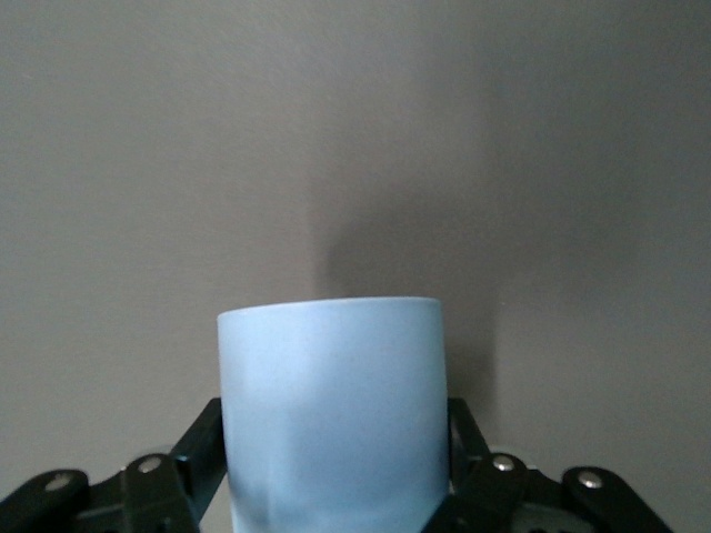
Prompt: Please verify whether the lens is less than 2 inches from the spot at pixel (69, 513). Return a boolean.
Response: False

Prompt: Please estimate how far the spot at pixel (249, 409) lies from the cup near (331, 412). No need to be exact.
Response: 1 inch.

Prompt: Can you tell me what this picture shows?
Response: A plain light blue cup-like object sits between two black gripper fingers, in front of a bare grey surface with soft shadows on it.

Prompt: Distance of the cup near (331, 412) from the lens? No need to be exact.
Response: 4 inches.

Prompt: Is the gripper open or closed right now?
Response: Partly open, around an object.

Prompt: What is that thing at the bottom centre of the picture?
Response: It looks like a plain, light blue cup with smooth, rounded sides.

